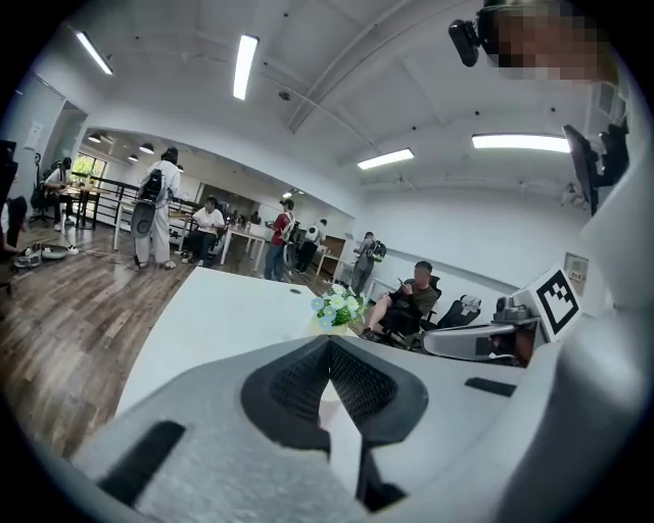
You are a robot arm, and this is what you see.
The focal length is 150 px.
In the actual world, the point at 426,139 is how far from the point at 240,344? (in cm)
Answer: 343 centimetres
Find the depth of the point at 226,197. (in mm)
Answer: 4325 millimetres
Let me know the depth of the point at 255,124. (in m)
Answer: 2.52 metres
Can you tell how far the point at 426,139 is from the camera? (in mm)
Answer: 1986 millimetres
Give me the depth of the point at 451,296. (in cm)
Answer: 237 centimetres
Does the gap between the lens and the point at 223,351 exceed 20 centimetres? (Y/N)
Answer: Y
